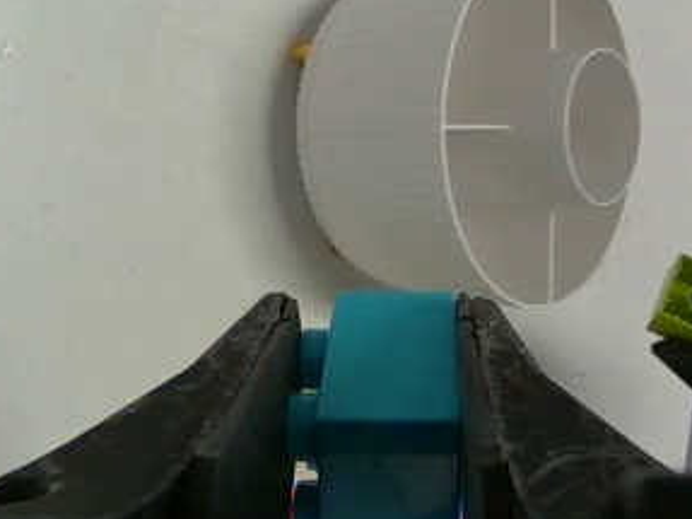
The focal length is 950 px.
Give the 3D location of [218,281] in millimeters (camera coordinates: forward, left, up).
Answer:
(382, 50, -8)

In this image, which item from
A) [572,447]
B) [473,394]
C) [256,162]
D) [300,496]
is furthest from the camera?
[256,162]

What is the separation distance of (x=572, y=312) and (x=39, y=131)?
0.37m

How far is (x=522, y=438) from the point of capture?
88mm

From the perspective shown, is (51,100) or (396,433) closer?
(396,433)

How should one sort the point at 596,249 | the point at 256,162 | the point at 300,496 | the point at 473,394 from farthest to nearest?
the point at 596,249 > the point at 256,162 > the point at 300,496 > the point at 473,394

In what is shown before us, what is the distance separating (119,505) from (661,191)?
0.66 metres

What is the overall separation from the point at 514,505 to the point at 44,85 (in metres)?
0.28

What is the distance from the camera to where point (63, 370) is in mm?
336

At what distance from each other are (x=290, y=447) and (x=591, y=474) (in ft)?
0.19

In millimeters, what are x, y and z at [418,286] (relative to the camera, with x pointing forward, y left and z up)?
(390, -30, -11)

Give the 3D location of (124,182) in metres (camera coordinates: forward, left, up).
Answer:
(0.347, 0.079, 0.028)

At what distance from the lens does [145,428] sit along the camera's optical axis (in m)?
0.09

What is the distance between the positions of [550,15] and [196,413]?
12.45 inches

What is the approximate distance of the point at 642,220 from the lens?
2.143 feet

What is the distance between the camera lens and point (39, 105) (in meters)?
0.32

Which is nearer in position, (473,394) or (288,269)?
(473,394)

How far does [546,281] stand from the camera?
38.9 cm

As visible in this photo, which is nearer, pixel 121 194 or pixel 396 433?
pixel 396 433

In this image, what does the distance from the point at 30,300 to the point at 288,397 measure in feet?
0.72

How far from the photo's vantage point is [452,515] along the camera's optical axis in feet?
0.42

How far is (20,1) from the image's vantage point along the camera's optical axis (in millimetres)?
312

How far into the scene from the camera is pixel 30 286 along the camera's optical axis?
0.32 m
